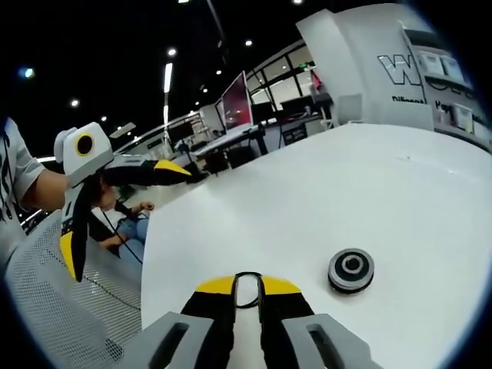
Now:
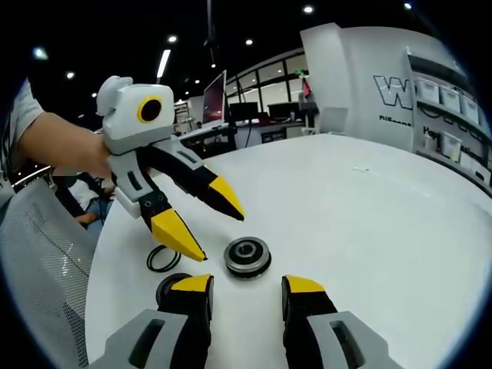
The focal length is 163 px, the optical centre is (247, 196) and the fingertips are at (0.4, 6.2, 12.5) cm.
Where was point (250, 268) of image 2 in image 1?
[360, 283]
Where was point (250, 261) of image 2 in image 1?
[358, 278]
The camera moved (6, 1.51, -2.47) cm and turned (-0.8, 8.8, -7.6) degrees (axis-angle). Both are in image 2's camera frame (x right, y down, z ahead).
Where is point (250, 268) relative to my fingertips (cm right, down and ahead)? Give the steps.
Match in image 1: (360, 283)
Lens distortion: too large to triangulate
Depth by eye ≈ 12.6 cm
Right of the camera ≈ 0.2 cm
Down from the camera ≈ 6.0 cm
Offset = (right, down, depth) − fingertips = (0.2, 6.0, 12.6) − (0.4, 6.2, 12.5) = (-0.2, -0.2, 0.1) cm
Between the fingers? yes
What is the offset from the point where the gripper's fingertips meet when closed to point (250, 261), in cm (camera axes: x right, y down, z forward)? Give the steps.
Match in image 1: (358, 278)
Lens distortion: too large to triangulate
Depth by eye ≈ 13.2 cm
Right of the camera ≈ 0.3 cm
Down from the camera ≈ 5.6 cm
Offset = (right, down, depth) − fingertips = (0.3, 5.6, 13.2) − (0.4, 6.2, 12.5) = (-0.1, -0.6, 0.7) cm
Between the fingers? maybe
